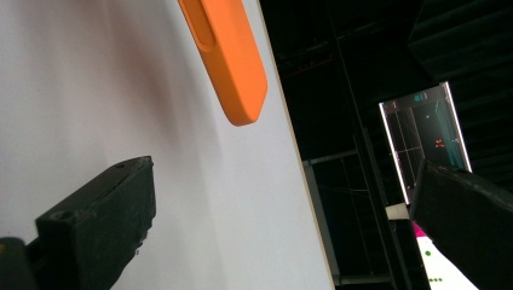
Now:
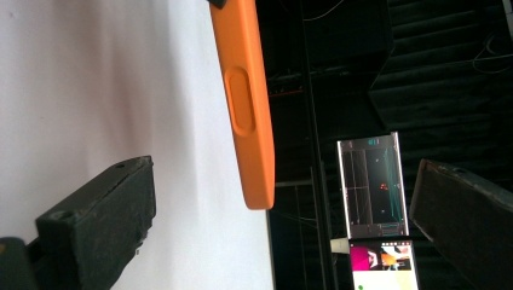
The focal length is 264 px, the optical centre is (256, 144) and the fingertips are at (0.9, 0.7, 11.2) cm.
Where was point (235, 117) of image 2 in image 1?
[197, 34]
